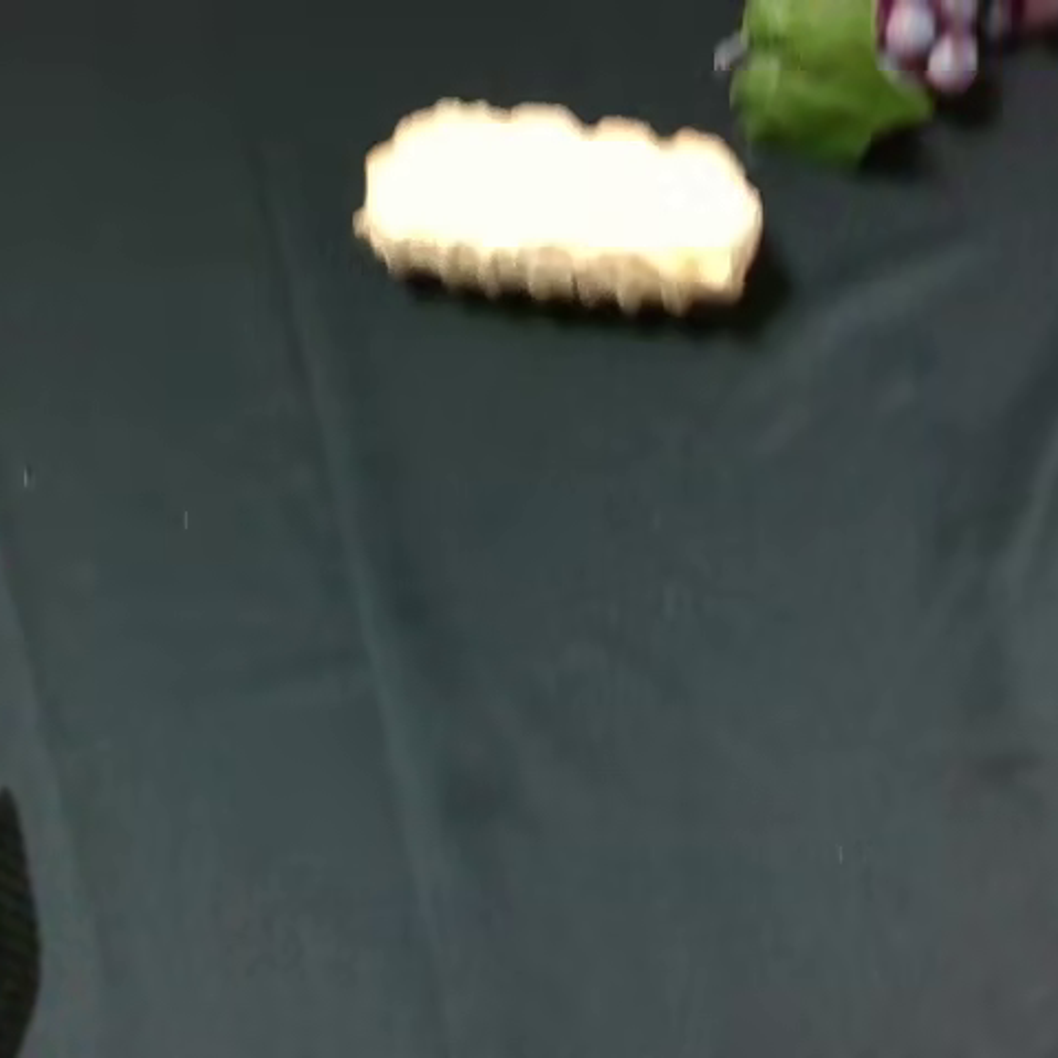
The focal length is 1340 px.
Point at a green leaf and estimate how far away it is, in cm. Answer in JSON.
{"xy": [814, 89], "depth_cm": 49.4}
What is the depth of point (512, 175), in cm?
47.8
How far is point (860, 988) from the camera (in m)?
0.36
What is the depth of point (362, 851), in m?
0.39
